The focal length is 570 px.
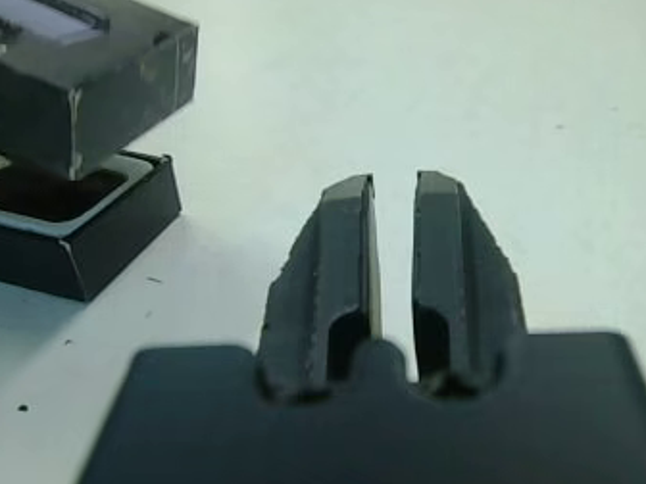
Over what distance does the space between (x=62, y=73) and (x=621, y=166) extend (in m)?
0.20

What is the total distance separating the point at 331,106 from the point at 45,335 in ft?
0.53

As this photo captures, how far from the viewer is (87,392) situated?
15.0 cm

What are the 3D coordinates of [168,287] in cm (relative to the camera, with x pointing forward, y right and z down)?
(17.9, -4.6, 1.3)

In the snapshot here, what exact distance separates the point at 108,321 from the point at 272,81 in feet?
0.56

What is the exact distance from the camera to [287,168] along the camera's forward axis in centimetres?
23.0

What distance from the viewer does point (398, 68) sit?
12.24 inches

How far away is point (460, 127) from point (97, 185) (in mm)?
153

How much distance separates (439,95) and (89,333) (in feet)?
0.64

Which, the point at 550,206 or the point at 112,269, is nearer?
the point at 112,269

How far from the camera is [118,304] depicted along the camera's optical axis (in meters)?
0.17

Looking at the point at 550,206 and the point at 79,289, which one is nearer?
the point at 79,289

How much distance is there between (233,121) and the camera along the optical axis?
0.26 meters

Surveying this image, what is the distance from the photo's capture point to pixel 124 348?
0.16 metres

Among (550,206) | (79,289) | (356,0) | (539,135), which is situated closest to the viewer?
(79,289)

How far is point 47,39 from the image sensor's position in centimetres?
14.6

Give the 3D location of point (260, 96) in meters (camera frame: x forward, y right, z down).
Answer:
(0.282, -0.030, -0.071)

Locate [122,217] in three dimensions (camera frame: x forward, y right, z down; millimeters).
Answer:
(179, -59, -7)

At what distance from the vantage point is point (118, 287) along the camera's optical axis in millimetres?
180

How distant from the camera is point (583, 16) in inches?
15.04

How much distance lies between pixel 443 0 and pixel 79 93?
0.34 metres

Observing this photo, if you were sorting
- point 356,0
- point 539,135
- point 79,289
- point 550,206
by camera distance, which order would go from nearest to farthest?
1. point 79,289
2. point 550,206
3. point 539,135
4. point 356,0
